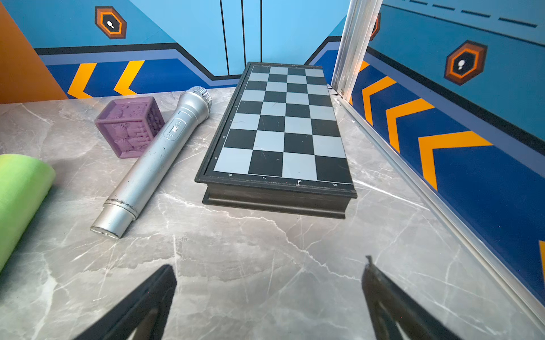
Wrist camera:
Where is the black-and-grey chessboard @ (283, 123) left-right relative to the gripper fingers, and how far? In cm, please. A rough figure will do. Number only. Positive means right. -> 2
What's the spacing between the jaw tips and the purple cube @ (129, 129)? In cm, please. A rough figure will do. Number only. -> 24
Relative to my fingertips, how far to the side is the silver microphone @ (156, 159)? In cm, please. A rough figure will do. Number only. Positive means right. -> -13
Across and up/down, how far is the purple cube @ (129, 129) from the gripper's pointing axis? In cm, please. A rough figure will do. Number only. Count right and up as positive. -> -17, 2
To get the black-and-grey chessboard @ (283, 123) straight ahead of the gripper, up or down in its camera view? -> up
